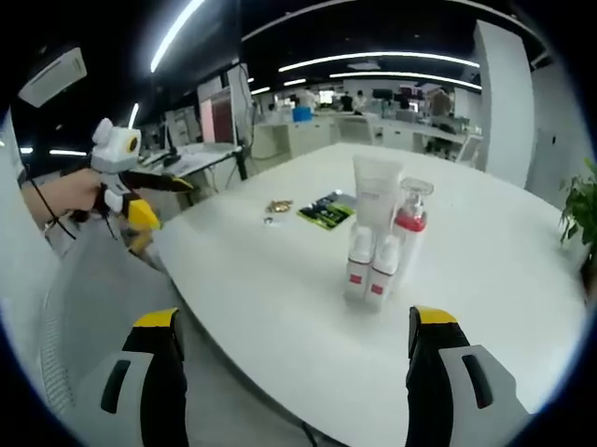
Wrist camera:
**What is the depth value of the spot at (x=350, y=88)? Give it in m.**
4.267 meters.

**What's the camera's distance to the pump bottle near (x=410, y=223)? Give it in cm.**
Approximately 19.6 centimeters.

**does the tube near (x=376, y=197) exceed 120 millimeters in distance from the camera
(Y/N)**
Y

